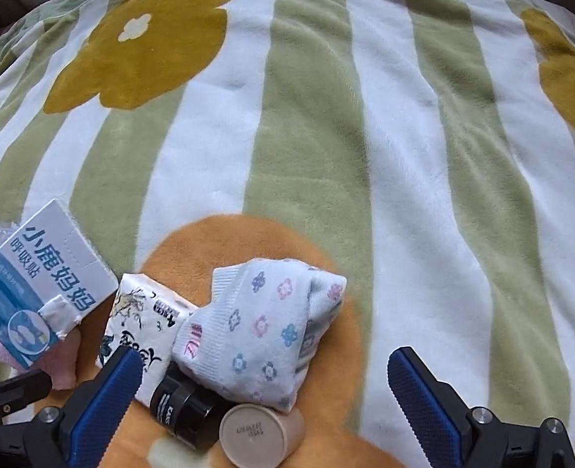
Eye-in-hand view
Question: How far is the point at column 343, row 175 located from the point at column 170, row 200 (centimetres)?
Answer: 10.4 cm.

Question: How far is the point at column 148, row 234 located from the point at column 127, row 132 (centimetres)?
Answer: 9.7 cm.

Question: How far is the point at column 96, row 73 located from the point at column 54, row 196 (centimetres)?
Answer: 15.9 cm.

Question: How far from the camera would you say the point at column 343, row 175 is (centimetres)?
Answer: 17.4 cm.

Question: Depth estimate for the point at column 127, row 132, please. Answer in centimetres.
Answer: 20.3 cm.

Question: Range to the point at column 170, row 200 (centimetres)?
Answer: 17.3 cm.

